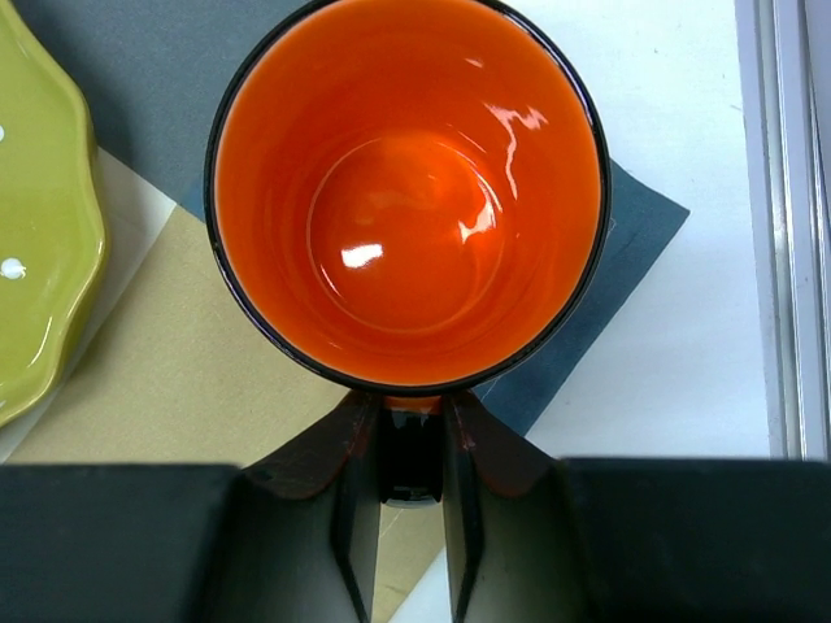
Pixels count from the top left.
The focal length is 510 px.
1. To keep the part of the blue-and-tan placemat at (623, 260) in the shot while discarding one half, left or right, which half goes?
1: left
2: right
1
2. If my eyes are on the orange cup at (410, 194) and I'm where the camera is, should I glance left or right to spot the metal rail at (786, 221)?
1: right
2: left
1
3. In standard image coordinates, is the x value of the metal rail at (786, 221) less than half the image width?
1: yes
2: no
2
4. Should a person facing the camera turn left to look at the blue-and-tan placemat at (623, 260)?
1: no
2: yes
2
